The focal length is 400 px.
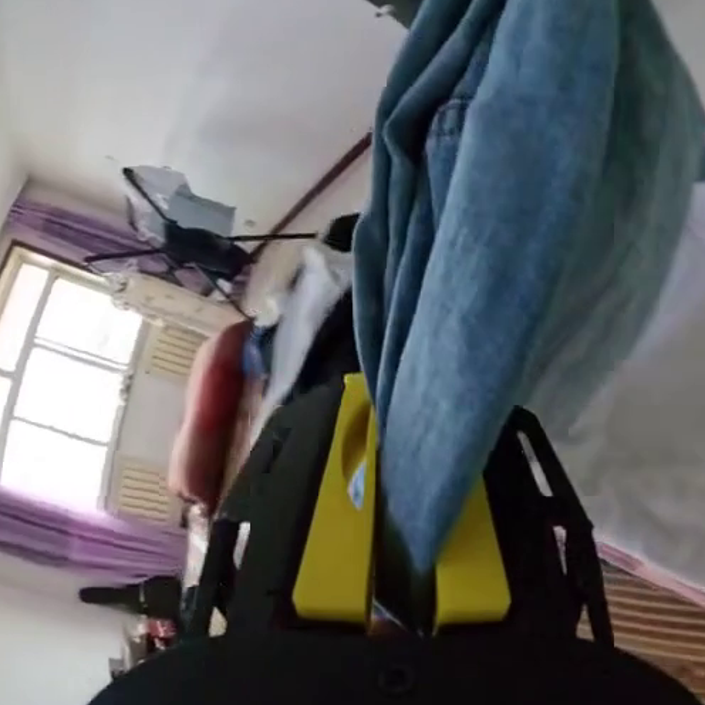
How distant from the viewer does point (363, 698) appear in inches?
1.63

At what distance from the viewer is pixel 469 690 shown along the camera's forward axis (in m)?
0.041

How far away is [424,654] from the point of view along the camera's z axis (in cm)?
4.6

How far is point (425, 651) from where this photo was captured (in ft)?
0.153

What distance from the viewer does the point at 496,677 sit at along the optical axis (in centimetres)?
4.2

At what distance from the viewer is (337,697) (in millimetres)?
42
